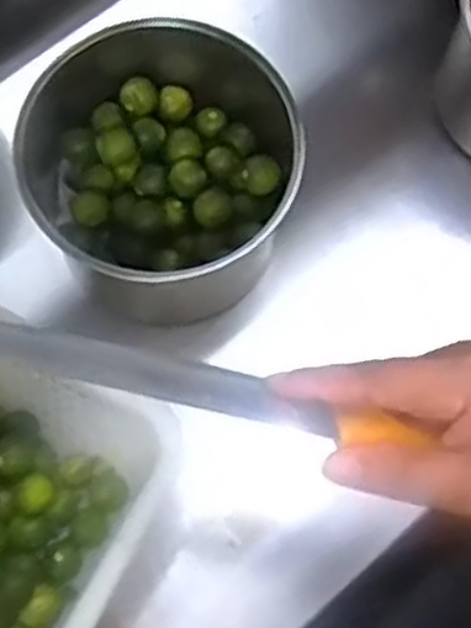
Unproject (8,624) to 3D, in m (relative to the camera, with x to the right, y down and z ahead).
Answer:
(-0.139, 0.190, 0.514)

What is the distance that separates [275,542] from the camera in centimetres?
59.6

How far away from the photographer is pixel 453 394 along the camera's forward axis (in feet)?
1.160

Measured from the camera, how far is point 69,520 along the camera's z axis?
55.0 centimetres

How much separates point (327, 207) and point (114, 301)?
17.4 cm

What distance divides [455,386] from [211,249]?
0.286 metres

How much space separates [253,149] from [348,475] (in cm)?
32.1

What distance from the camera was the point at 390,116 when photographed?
2.454 feet

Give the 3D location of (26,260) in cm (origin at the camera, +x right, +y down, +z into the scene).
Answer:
(-15.6, -3.8, 65.0)

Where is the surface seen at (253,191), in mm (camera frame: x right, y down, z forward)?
(12, -81, 600)

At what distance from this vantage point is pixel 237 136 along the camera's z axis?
62.6cm

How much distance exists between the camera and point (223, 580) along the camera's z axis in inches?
22.48

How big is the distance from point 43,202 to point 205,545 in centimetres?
26.3

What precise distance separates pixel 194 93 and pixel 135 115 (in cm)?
4.9

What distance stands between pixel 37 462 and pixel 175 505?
9.5 centimetres

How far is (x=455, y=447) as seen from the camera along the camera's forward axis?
0.354 m

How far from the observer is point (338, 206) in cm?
66.1

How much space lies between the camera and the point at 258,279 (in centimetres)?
63.9
